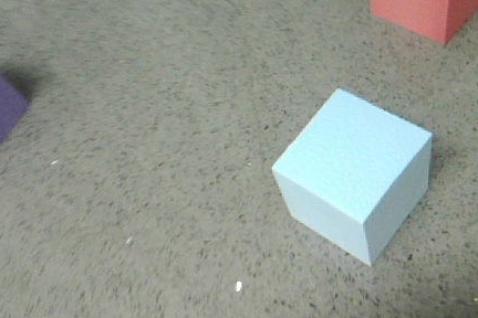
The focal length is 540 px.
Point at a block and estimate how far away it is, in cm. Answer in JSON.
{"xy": [352, 172], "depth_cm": 27.7}
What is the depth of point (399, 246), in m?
0.32
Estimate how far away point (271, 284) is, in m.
0.33
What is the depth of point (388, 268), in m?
0.31
